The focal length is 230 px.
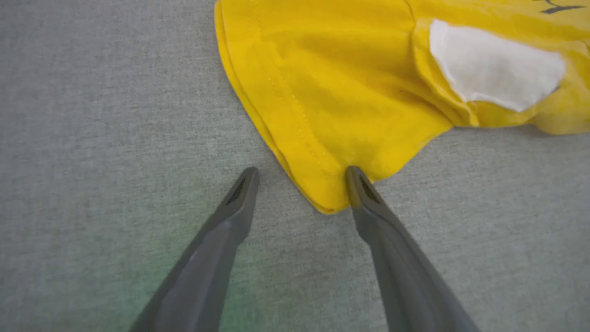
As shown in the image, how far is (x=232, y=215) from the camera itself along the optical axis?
77 millimetres

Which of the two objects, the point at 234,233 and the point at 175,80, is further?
the point at 175,80

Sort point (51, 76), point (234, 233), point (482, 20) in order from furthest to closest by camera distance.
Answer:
point (482, 20), point (51, 76), point (234, 233)

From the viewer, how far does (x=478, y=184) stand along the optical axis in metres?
0.10

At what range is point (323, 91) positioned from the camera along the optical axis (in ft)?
0.33

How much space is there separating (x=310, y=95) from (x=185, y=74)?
5.9 centimetres

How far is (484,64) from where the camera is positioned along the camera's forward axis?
0.320 feet

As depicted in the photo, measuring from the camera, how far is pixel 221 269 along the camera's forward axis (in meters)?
0.07

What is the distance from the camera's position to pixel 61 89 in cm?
9.7

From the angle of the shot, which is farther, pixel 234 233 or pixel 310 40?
pixel 310 40

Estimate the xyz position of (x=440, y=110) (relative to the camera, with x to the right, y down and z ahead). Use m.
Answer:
(0.071, -0.023, 0.107)

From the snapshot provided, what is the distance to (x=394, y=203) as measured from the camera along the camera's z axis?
0.322 feet

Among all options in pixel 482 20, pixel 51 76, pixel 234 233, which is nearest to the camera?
pixel 234 233

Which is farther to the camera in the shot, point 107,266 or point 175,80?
point 175,80

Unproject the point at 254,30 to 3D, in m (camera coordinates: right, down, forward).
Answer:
(-0.019, -0.061, 0.106)

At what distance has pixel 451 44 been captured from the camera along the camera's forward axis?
0.329 feet

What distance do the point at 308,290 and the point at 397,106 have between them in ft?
0.29

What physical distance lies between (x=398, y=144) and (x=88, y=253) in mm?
135

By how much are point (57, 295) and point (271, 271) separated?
3.15 inches

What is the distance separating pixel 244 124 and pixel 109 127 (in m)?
0.06

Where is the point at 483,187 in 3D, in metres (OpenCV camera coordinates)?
(0.090, 0.014, 0.104)

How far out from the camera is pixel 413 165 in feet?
0.34

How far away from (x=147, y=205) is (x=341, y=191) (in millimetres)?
79
